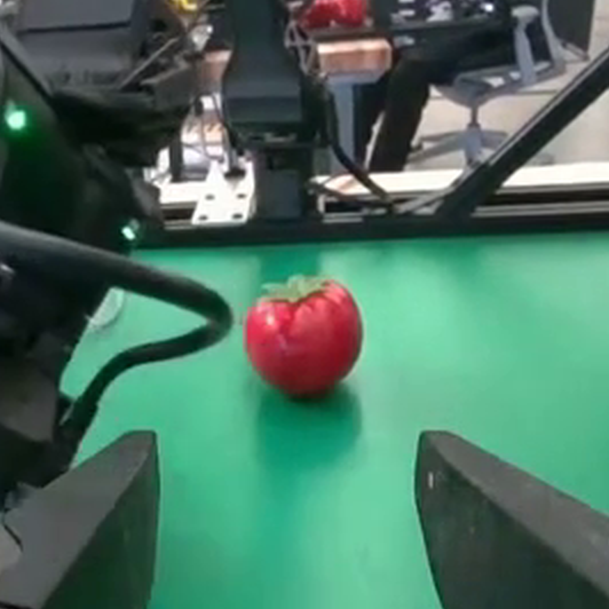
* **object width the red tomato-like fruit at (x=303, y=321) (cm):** 6.7
